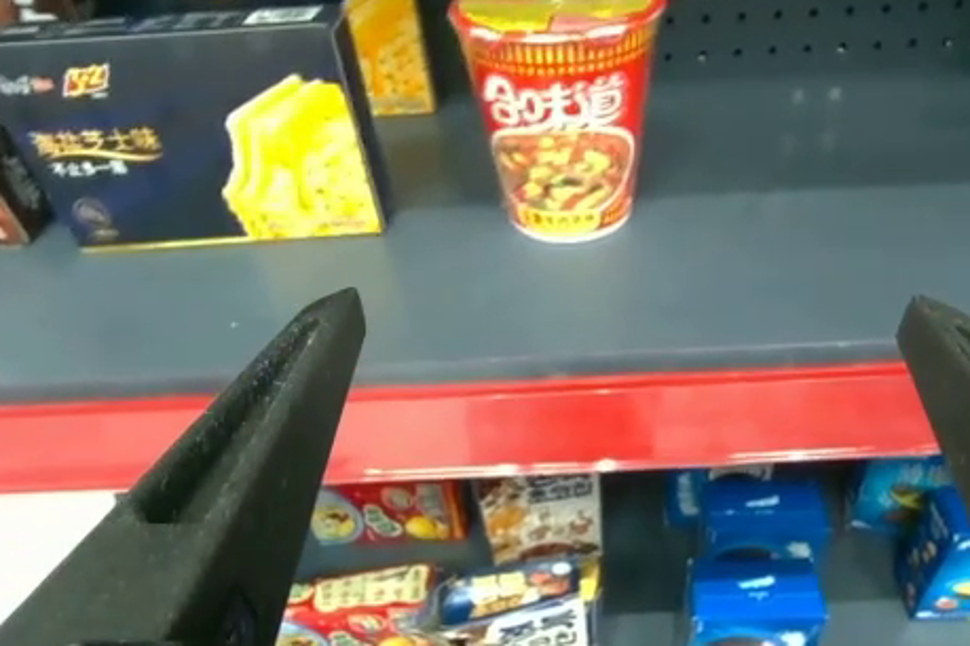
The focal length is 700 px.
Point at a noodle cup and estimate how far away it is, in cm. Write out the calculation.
Pixel: (561, 104)
Opposite edges: (476, 88), (643, 117)
Size in the image = sqrt((643 - 476)**2 + (117 - 88)**2) = 169 px
Real size ~ 7.4 cm
Depth = focal length * real size / size in the image = 700 * 7.4 / 169 = 30.7 cm
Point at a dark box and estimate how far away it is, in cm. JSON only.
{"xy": [178, 123], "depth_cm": 31.2}
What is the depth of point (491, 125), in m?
0.314
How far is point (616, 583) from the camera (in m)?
0.657
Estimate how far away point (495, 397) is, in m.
0.279
